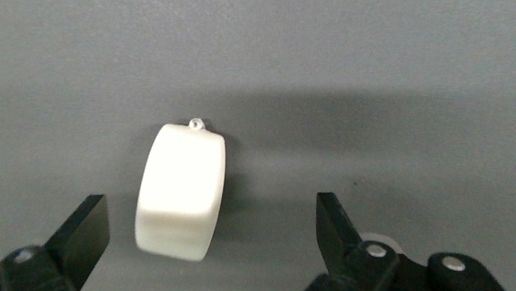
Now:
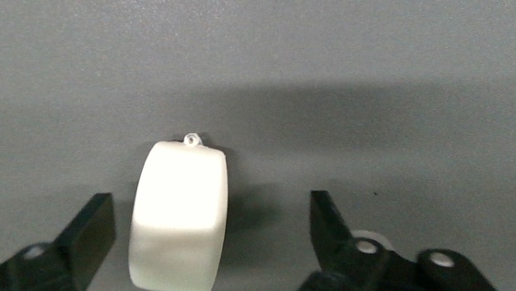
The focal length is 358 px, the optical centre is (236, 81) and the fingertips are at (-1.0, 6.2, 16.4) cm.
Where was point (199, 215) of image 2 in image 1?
[199, 193]
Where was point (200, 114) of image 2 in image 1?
[204, 102]
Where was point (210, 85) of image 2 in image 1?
[215, 77]
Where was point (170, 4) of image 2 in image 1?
[185, 2]
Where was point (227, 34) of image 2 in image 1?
[233, 33]
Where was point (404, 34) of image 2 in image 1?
[389, 44]
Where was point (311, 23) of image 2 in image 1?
[309, 28]
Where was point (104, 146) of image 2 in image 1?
[116, 125]
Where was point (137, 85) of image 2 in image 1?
[150, 72]
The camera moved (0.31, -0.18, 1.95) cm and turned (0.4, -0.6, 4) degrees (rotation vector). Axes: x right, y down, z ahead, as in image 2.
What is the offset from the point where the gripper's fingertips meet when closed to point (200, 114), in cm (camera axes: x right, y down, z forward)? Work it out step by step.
Same point in image 1: (204, 102)
Lens distortion: small
Without the rotation = (204, 102) rotated by (-0.4, 0.6, -4) degrees = (209, 107)
Parallax in x = 209 - 200 = 9 px, too small to triangulate
Estimated depth ≈ 16.3 cm
Right of the camera = (x - centre x) · depth / focal length = (200 - 236) · 16.3 / 358 = -1.6 cm
Down from the camera = (y - centre y) · depth / focal length = (114 - 81) · 16.3 / 358 = 1.5 cm
From the fingertips = (right, down, depth) - fingertips = (-1.6, 1.5, 16.3) - (-1.0, 6.2, 16.4) = (-0.6, -4.7, -0.1) cm
Between the fingers? no
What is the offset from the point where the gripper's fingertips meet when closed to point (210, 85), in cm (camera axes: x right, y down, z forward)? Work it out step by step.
Same point in image 1: (215, 77)
Lens distortion: small
Without the rotation = (215, 77) rotated by (-0.4, 0.6, -4) degrees = (219, 81)
Parallax in x = 219 - 210 = 9 px, too small to triangulate
Estimated depth ≈ 16.2 cm
Right of the camera = (x - centre x) · depth / focal length = (210 - 236) · 16.2 / 358 = -1.2 cm
Down from the camera = (y - centre y) · depth / focal length = (85 - 81) · 16.2 / 358 = 0.2 cm
From the fingertips = (right, down, depth) - fingertips = (-1.2, 0.2, 16.2) - (-1.0, 6.2, 16.4) = (-0.2, -6.0, -0.2) cm
Between the fingers? no
